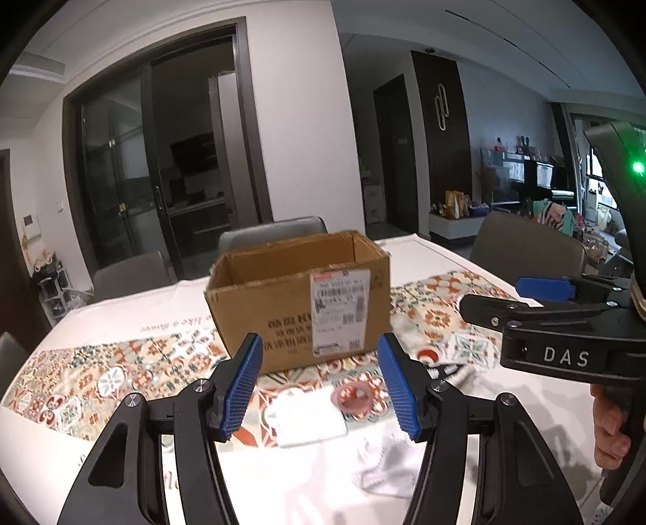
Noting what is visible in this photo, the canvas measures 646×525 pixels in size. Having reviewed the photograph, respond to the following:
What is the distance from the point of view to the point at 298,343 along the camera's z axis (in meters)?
0.324

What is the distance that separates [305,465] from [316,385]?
0.120 m

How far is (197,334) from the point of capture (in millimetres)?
458

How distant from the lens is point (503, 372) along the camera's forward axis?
0.857 ft

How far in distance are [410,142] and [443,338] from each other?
288.4cm

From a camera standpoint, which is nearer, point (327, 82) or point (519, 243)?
point (519, 243)

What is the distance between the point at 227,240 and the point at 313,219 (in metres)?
0.294

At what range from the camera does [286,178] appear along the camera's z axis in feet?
4.678

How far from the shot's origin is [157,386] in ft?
1.057

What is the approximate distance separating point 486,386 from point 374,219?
3.644 m

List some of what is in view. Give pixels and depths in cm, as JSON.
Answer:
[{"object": "white face mask", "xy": [389, 464], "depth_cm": 19.6}, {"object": "pink scrunchie", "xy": [355, 397], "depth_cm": 28.5}, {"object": "open cardboard box", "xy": [298, 299], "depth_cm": 29.6}, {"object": "white folded cloth", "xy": [308, 420], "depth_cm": 26.1}]

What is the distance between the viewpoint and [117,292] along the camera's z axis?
27.32 inches

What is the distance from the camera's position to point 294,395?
30.4cm

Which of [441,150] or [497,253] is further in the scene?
[441,150]

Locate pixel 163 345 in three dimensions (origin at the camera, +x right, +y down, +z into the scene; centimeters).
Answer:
(-32.5, 14.7, 42.6)

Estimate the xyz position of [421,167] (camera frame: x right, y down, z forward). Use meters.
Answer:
(1.148, -1.213, 2.470)

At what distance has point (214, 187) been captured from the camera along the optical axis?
3.233 metres

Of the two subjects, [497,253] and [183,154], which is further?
[183,154]
